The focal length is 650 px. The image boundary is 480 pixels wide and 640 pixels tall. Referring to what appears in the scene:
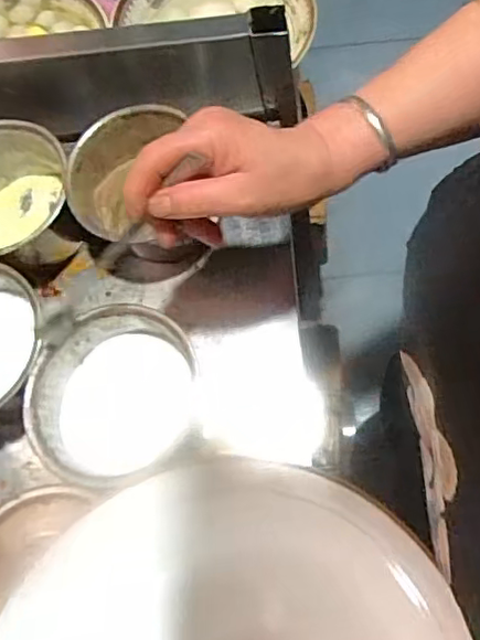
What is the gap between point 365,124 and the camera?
0.369m

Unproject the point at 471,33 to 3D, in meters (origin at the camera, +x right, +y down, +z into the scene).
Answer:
(0.140, -0.173, 0.356)

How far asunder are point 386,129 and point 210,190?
0.376 ft

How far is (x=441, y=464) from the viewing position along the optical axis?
0.265 m

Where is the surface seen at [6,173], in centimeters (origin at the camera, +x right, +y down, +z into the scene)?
(-20.7, -13.8, 59.9)

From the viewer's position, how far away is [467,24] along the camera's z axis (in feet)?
1.171

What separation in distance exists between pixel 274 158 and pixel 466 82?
12.7 centimetres

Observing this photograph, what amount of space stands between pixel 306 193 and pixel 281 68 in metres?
0.251

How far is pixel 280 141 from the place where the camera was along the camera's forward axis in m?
0.357

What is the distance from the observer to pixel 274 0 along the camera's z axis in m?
0.675

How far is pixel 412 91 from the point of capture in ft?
1.203

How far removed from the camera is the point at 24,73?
0.553 metres

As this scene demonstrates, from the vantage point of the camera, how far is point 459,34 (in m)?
0.358

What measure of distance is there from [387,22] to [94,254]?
4.200 feet

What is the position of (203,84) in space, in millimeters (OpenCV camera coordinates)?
(-34, -229, 600)

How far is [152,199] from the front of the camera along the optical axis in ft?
1.187
